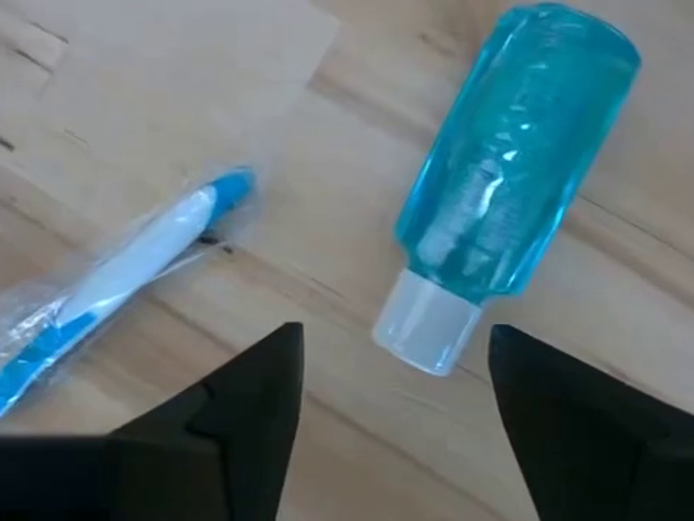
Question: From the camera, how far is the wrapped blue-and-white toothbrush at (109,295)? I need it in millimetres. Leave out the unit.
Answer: 136

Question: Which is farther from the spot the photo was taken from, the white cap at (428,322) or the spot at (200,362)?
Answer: spot at (200,362)

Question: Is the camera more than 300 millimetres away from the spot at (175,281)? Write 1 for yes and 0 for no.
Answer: 0

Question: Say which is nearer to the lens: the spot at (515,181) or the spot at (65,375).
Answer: spot at (515,181)

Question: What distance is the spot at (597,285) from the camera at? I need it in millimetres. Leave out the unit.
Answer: 126

